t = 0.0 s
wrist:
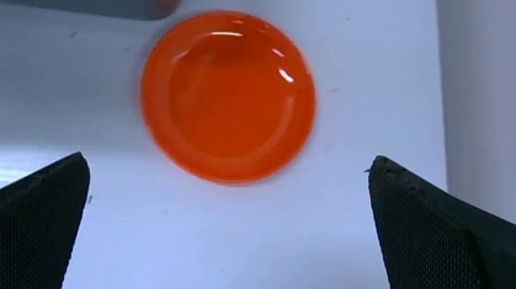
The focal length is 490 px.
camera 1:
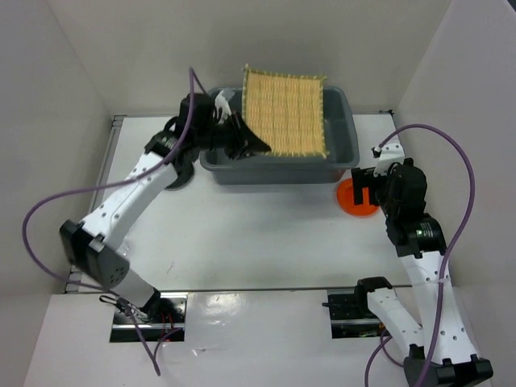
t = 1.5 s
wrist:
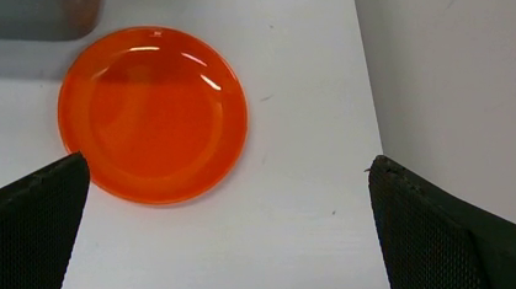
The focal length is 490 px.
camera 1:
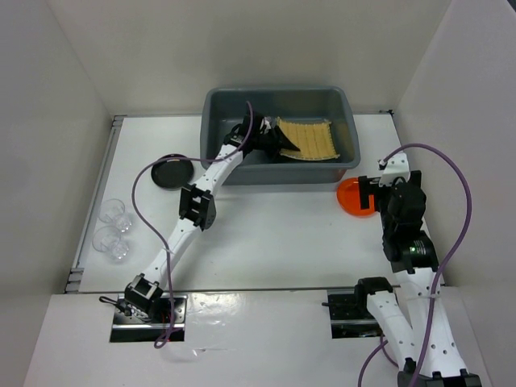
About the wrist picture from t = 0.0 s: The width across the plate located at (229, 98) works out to 15.2 cm.
